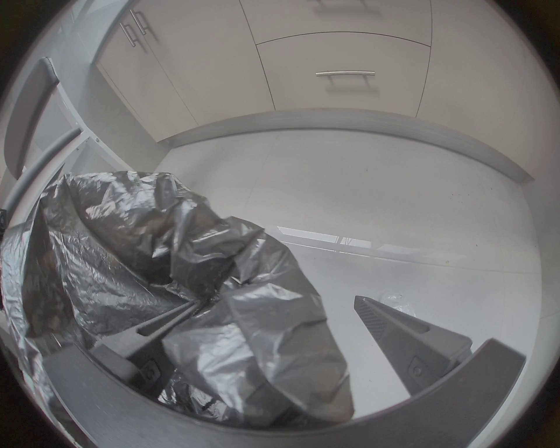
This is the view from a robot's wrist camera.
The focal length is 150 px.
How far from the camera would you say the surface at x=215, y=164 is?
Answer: 22.3 inches
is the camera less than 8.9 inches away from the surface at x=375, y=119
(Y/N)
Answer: N
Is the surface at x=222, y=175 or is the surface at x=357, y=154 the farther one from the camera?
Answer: the surface at x=222, y=175
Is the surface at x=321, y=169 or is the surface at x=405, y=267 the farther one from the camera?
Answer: the surface at x=321, y=169
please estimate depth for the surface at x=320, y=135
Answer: 19.5 inches
